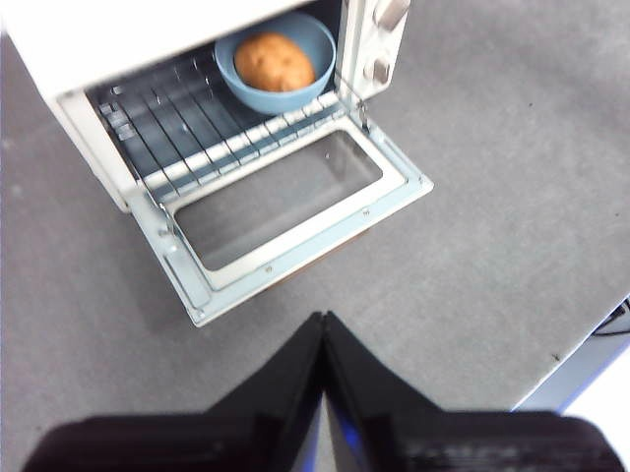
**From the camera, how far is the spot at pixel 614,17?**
0.708 m

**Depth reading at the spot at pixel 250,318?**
0.465 m

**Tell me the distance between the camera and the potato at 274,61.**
0.460 m

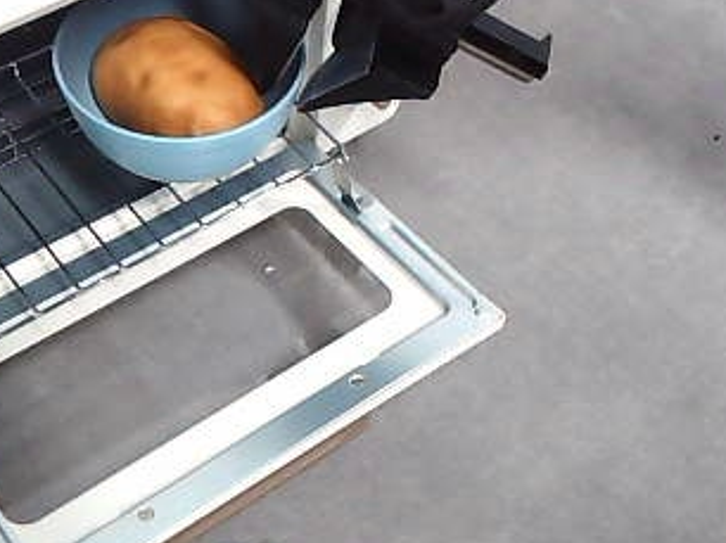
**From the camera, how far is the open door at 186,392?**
0.558 m

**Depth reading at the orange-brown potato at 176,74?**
0.518 m

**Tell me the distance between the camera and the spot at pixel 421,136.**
0.688 m

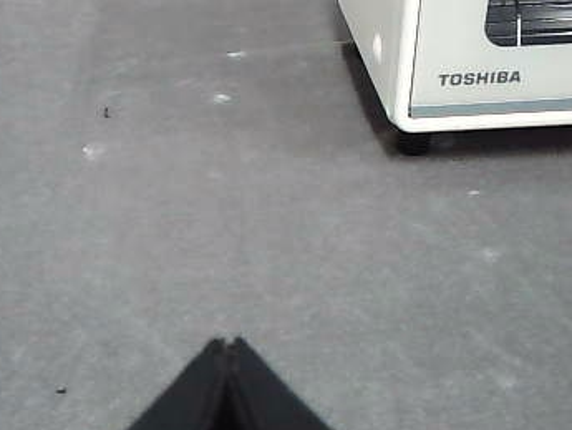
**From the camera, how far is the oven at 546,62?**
0.390 m

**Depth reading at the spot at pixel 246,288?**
0.333 m

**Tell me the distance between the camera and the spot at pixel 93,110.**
0.485 m

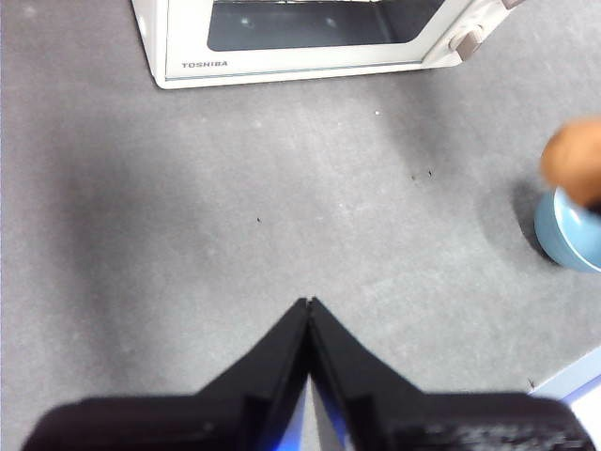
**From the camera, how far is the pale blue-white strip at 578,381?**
0.471 m

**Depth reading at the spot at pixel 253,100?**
0.453 m

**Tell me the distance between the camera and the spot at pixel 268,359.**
0.092 m

